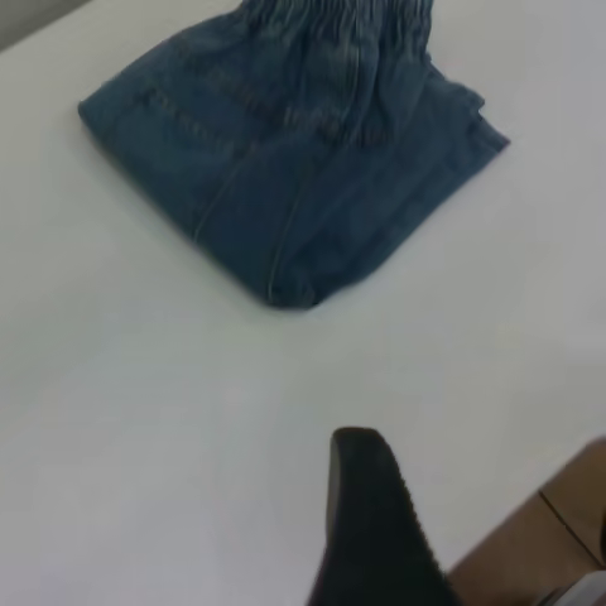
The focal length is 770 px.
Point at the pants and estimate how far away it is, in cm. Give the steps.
Pixel: (292, 164)
Endpoints: (176, 225), (429, 31)
Apparent size = sqrt((429 - 176)**2 + (225 - 31)**2) = 319 px
Real size ~ 26.0 cm
Distance from the camera = focal length * real size / apparent size = 770 * 26.0 / 319 = 62.8 cm
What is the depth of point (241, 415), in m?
0.577
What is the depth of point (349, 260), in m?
0.613
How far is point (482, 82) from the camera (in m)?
0.707
